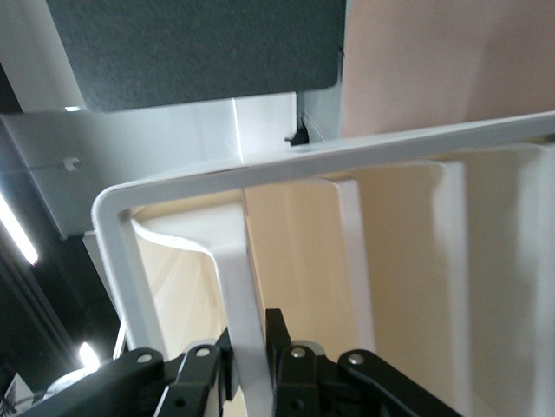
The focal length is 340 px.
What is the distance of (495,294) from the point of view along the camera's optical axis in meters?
0.271

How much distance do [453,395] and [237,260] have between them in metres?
0.217

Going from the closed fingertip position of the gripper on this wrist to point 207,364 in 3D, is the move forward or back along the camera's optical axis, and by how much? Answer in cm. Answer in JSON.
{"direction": "back", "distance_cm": 5.3}

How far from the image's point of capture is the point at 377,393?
100 millimetres

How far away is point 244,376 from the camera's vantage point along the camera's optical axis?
0.433ft

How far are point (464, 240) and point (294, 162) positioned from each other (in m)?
0.123

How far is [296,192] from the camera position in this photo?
215mm

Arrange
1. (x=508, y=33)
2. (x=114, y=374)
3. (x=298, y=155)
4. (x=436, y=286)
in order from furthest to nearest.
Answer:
(x=508, y=33)
(x=436, y=286)
(x=298, y=155)
(x=114, y=374)

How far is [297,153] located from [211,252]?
9.6 cm

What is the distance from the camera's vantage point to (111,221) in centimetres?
17.3

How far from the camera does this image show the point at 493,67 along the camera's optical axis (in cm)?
27.9

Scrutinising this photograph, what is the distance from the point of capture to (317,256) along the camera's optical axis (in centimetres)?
22.2

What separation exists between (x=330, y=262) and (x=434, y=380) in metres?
0.136

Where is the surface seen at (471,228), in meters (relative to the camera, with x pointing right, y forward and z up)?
(0.151, 0.263, -0.013)

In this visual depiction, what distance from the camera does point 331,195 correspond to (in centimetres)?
20.5

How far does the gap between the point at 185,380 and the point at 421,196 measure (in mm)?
191

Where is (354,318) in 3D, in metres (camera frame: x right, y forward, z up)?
(0.047, 0.215, -0.068)

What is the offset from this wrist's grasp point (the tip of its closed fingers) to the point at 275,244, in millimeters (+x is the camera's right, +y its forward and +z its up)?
(7, 60, 41)

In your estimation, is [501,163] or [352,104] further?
[352,104]

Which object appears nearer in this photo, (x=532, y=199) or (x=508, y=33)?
(x=532, y=199)

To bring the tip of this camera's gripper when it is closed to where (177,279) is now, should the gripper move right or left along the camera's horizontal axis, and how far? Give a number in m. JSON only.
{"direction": "left", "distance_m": 0.062}

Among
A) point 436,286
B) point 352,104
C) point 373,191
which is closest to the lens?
point 373,191

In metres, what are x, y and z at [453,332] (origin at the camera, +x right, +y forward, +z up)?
(0.120, 0.231, -0.083)

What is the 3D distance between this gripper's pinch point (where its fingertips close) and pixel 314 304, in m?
0.076

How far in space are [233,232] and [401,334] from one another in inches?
7.22

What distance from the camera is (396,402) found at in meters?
0.093

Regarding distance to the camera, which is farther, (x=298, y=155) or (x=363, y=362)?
(x=298, y=155)
